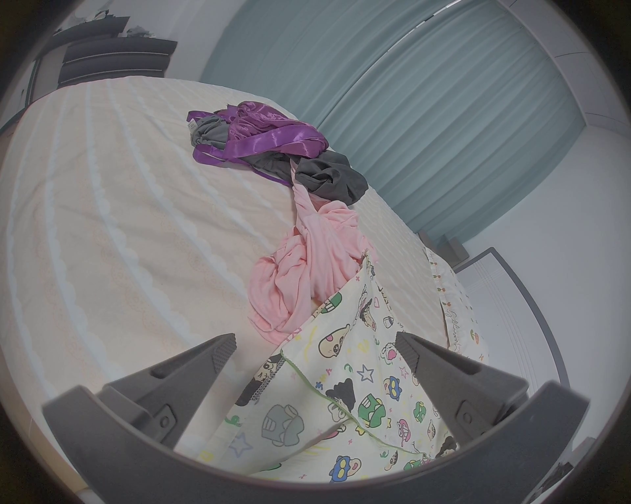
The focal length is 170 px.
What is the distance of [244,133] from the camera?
27.1 cm

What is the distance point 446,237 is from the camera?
134.9 cm

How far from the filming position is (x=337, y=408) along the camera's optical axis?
6.21 inches

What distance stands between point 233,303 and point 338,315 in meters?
0.127

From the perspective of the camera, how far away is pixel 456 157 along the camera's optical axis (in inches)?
37.97

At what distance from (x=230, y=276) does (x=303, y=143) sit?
289 mm

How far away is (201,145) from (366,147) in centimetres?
129.6

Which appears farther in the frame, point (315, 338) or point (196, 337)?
point (315, 338)

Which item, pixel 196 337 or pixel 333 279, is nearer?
pixel 196 337

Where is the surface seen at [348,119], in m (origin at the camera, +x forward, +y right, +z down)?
(1.111, 0.265, -1.042)

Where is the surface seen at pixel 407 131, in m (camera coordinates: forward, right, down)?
(1.013, 0.703, -0.909)

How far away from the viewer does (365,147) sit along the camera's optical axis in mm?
1194

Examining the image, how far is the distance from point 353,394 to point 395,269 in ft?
1.351

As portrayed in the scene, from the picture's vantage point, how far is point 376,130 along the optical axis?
109.0 cm

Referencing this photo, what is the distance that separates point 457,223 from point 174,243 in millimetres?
1837

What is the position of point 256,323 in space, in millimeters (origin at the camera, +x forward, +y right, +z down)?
(169, -62, 77)

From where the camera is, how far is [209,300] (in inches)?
6.11

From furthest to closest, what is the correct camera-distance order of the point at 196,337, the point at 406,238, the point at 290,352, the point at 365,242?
the point at 406,238, the point at 365,242, the point at 290,352, the point at 196,337

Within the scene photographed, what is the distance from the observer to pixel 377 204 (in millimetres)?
845

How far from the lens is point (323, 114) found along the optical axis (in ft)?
3.742

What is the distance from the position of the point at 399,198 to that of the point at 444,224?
500 mm

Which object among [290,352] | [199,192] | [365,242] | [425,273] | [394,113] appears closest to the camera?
[290,352]

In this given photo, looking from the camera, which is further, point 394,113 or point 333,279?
point 394,113
